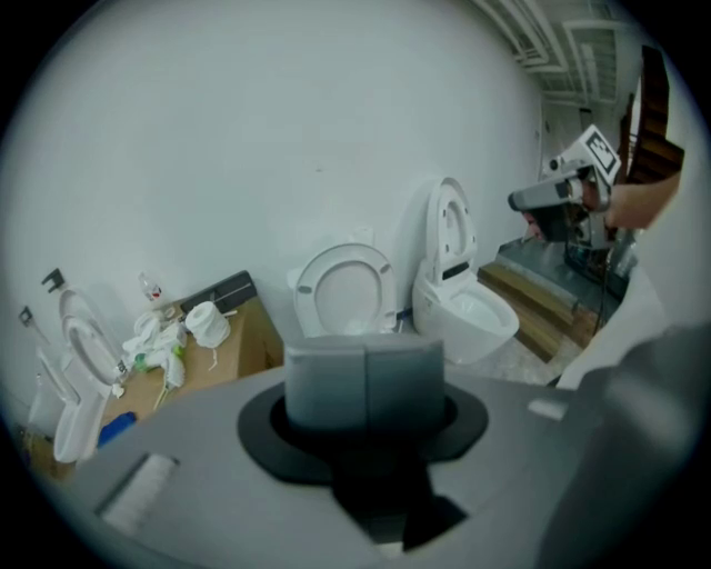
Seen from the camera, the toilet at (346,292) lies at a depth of 21.9 inches.
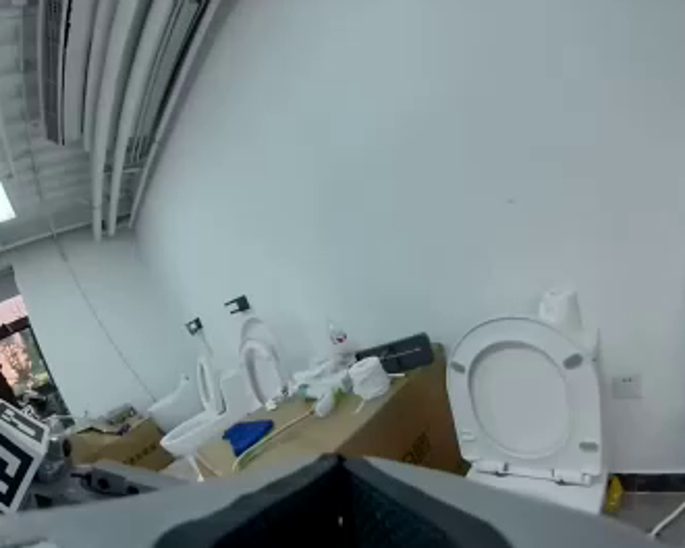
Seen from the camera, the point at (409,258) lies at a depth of 42.9 inches.
